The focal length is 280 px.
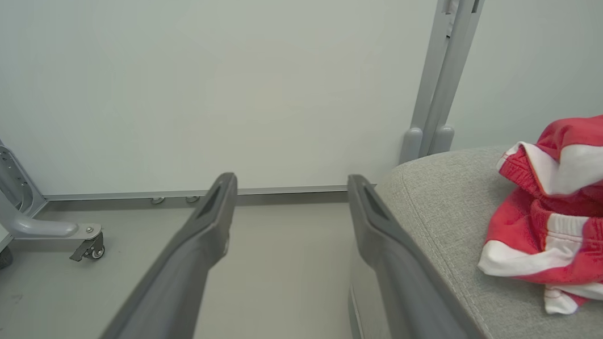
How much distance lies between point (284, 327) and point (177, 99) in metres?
0.485

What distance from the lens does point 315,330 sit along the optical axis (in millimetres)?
507

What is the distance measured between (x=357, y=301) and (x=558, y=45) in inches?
23.32

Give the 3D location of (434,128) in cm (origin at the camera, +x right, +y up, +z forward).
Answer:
(28.9, 8.9, 62.0)

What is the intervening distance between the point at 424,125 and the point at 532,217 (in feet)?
1.398

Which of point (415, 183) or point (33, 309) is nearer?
point (415, 183)

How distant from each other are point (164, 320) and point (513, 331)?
232 millimetres

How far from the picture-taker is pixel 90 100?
534 mm

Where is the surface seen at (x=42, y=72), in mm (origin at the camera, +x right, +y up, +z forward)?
(-511, 191, 493)

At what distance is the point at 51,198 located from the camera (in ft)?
2.262

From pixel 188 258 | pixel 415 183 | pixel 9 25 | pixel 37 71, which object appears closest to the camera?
pixel 188 258

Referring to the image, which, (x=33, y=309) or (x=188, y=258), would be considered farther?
(x=33, y=309)

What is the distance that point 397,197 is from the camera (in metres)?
0.333

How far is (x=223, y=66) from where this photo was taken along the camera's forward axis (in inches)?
20.21

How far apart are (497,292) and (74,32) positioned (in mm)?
695

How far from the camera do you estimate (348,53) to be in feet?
1.690

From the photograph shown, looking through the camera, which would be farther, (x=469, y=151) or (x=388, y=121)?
(x=388, y=121)

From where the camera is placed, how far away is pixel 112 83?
51.7 cm

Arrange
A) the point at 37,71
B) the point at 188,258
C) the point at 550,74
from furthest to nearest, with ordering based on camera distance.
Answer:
the point at 550,74
the point at 37,71
the point at 188,258

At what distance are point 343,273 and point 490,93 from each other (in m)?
0.477

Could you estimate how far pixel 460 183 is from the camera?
30.4 cm

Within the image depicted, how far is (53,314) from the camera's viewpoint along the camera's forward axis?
519mm

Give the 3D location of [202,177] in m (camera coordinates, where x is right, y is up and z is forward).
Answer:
(-0.243, -0.020, 0.670)
